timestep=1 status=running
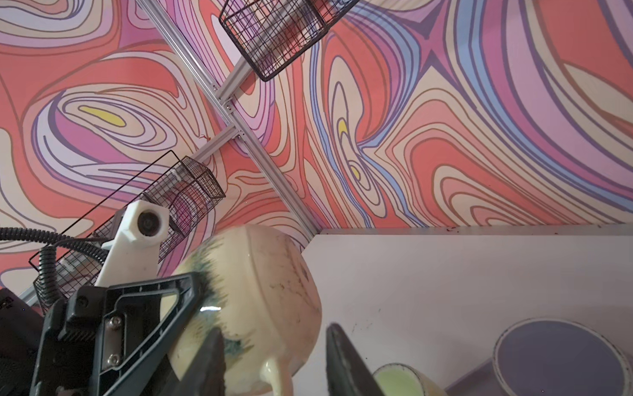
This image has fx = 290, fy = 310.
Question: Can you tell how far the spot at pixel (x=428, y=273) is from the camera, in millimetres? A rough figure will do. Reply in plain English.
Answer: In camera coordinates, the spot at pixel (x=428, y=273) has a depth of 500 mm.

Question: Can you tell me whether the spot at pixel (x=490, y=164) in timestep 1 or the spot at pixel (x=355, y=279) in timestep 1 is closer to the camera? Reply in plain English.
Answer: Between the spot at pixel (x=490, y=164) in timestep 1 and the spot at pixel (x=355, y=279) in timestep 1, the lens is nearest to the spot at pixel (x=490, y=164) in timestep 1.

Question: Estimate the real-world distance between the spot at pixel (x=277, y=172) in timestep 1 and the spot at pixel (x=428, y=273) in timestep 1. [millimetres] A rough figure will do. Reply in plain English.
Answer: Going straight from the spot at pixel (x=277, y=172) in timestep 1 to the spot at pixel (x=428, y=273) in timestep 1 covers 482 mm.

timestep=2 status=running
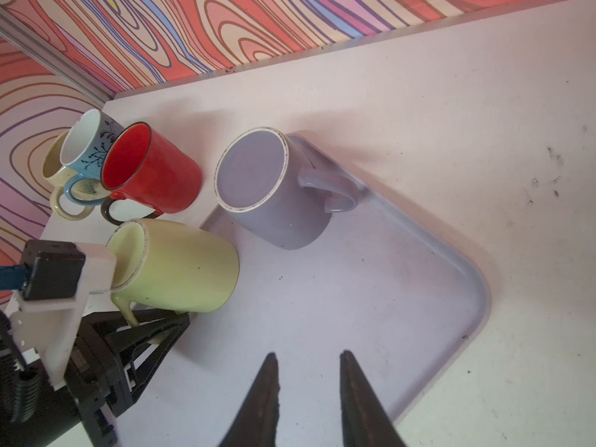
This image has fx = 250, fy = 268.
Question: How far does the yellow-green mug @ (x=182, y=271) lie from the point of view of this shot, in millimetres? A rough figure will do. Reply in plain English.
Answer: In camera coordinates, the yellow-green mug @ (x=182, y=271) has a depth of 224 mm.

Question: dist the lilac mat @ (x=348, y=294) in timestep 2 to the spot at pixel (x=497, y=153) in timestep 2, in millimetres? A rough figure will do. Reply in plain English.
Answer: The Euclidean distance from the lilac mat @ (x=348, y=294) in timestep 2 to the spot at pixel (x=497, y=153) in timestep 2 measures 172 mm.

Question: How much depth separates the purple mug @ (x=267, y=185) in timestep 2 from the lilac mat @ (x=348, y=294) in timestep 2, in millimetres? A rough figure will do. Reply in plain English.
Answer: From the camera, the lilac mat @ (x=348, y=294) in timestep 2 is more distant than the purple mug @ (x=267, y=185) in timestep 2 by 31 mm.

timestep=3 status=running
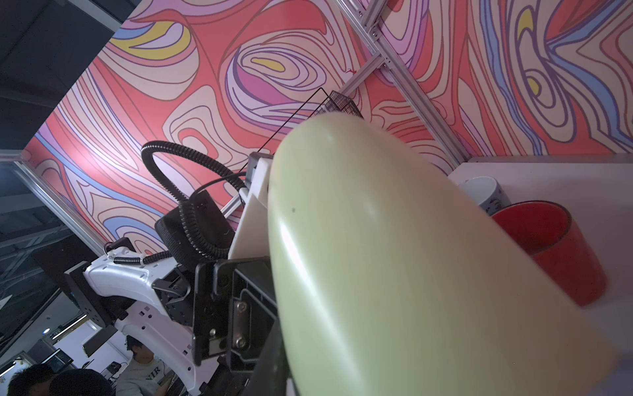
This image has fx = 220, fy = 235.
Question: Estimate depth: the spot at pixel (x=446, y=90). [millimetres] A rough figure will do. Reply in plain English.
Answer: The estimated depth of the spot at pixel (x=446, y=90) from the camera is 570 mm.

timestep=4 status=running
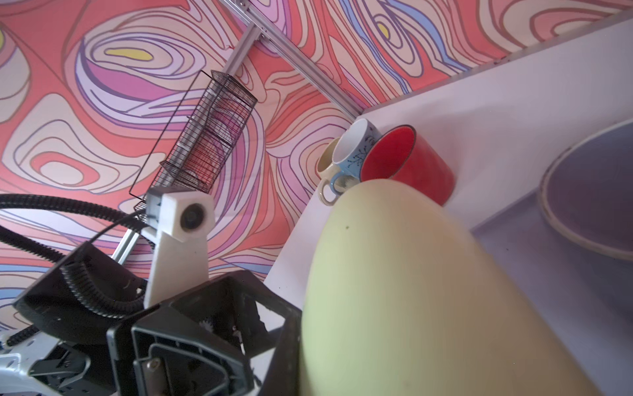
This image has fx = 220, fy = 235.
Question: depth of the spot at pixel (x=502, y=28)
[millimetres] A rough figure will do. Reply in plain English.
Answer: The spot at pixel (x=502, y=28) has a depth from the camera of 314 mm.

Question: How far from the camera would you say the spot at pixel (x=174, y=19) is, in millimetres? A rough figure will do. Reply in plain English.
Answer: Along the camera's viewing axis, the spot at pixel (x=174, y=19) is 567 mm out.

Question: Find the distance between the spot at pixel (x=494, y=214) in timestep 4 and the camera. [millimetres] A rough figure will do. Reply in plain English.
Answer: The spot at pixel (x=494, y=214) in timestep 4 has a depth from the camera of 220 mm.

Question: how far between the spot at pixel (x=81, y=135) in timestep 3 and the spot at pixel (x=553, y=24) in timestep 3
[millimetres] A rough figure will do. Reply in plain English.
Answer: The Euclidean distance from the spot at pixel (x=81, y=135) in timestep 3 to the spot at pixel (x=553, y=24) in timestep 3 measures 1114 mm.

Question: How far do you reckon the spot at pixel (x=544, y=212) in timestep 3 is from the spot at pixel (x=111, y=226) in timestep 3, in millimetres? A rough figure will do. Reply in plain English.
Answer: The real-world distance between the spot at pixel (x=544, y=212) in timestep 3 and the spot at pixel (x=111, y=226) in timestep 3 is approximately 1035 mm.

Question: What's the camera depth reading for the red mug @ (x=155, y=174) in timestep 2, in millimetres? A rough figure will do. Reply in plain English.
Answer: The distance from the camera to the red mug @ (x=155, y=174) in timestep 2 comes out to 303 mm.

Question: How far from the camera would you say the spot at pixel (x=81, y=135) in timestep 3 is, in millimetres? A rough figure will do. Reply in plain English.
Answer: Relative to the camera, the spot at pixel (x=81, y=135) in timestep 3 sits at a depth of 685 mm.

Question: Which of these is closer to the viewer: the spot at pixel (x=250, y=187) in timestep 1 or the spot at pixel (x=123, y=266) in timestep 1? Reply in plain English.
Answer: The nearer to the camera, of the spot at pixel (x=250, y=187) in timestep 1 and the spot at pixel (x=123, y=266) in timestep 1, is the spot at pixel (x=123, y=266) in timestep 1.

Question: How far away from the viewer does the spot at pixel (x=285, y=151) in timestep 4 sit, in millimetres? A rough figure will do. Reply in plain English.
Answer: From where the picture was taken, the spot at pixel (x=285, y=151) in timestep 4 is about 698 mm away.

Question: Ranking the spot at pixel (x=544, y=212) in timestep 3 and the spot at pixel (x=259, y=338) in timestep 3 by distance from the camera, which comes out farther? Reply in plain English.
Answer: Comparing the spot at pixel (x=259, y=338) in timestep 3 and the spot at pixel (x=544, y=212) in timestep 3, the more distant object is the spot at pixel (x=544, y=212) in timestep 3.

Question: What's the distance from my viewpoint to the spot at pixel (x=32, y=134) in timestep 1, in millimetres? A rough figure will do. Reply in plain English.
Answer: The distance from the camera to the spot at pixel (x=32, y=134) in timestep 1 is 516 mm.

